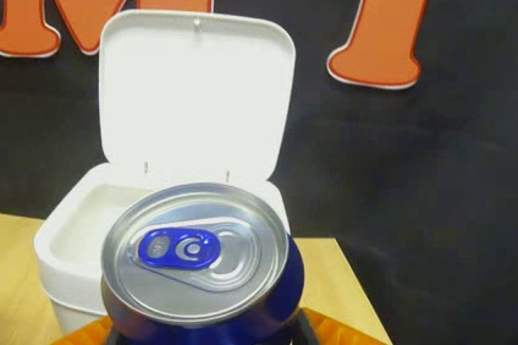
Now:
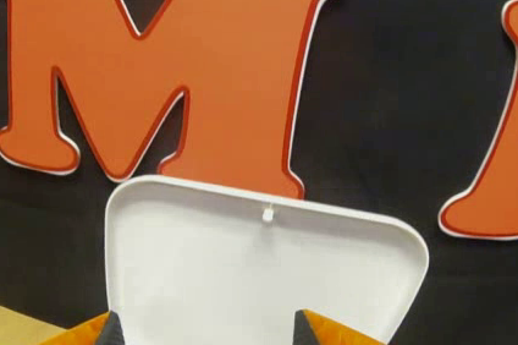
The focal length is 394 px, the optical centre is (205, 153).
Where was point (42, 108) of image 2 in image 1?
[31, 7]
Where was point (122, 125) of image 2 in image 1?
[94, 10]
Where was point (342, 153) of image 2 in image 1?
hidden
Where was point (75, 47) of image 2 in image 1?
out of view
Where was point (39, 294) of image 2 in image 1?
[24, 175]
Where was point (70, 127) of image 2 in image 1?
[53, 18]
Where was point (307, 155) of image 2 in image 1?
hidden
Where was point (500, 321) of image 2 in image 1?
[403, 164]
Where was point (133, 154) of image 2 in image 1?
hidden
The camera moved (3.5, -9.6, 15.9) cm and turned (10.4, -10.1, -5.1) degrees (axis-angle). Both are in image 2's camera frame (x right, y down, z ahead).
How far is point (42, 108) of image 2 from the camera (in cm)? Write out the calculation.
In image 1: (31, 7)
Lens distortion: too large to triangulate
Estimated depth: about 37.7 cm
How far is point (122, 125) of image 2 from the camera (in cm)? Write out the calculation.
In image 1: (94, 10)
Lens distortion: too large to triangulate
Estimated depth: about 36.5 cm
